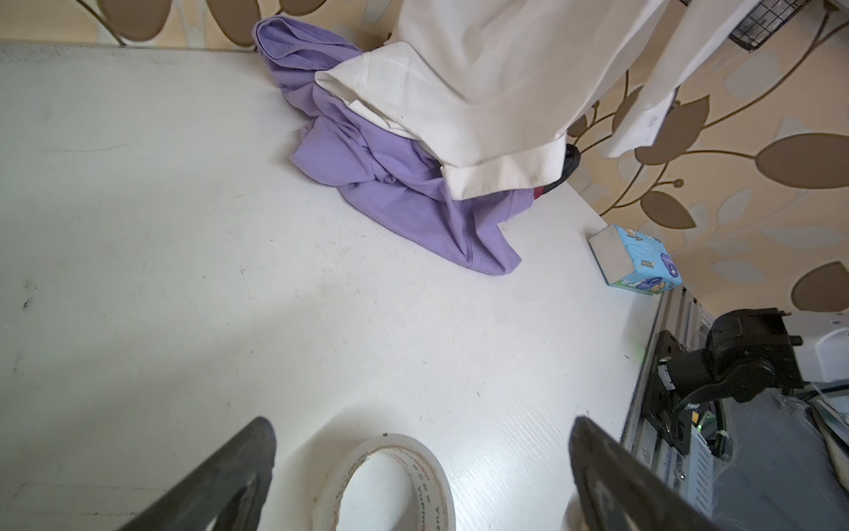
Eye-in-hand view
[request] The cloth at <378, 167> closer than 20 centimetres to the fingertips?
[reply] No
[request] How far do I shift left or right to line up with the tape roll (cm)?
[reply] Measured left/right from the fingertips, the tape roll sits 0.7 centimetres to the left.
[request] How far forward of the tool tip is the tape roll, along the tool axis (cm)?
[reply] Ignoring sideways offset, the tape roll is ahead of the fingertips along the gripper's pointing direction by 7.7 centimetres.
[request] vertical offset, wrist-cam image, gripper line to the tape roll
Use cm.
[reply] For the arm to point straight at the tape roll, its up/down shift in the gripper's own frame is 13.0 centimetres down.
